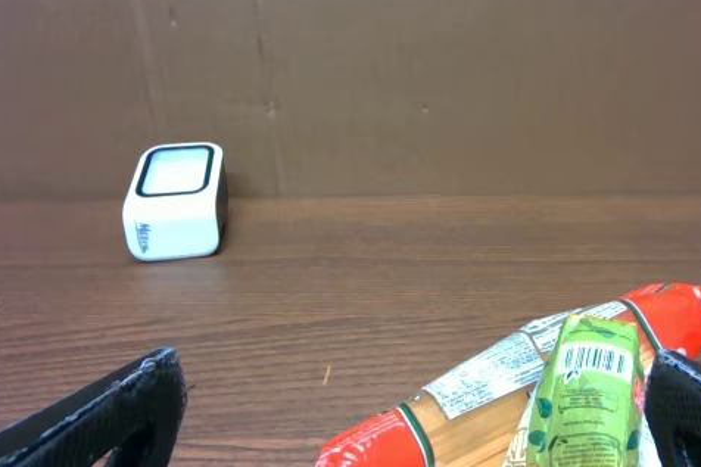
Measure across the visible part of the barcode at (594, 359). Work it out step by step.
Real size ≈ 3.2 cm
Endpoints: (563, 356), (631, 364)
Size in the image = sqrt((631 - 563)^2 + (364 - 356)^2) = 68 px
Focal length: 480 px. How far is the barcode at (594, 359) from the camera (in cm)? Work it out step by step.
Distance from the camera = focal length * real size / size in the image = 480 * 3.2 / 68 = 22.6 cm
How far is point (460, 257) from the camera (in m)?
0.500
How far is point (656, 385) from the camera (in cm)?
9.1
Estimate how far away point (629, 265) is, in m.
0.483
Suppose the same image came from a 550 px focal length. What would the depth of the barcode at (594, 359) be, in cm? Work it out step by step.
Distance from the camera = focal length * real size / size in the image = 550 * 3.2 / 68 = 25.9 cm
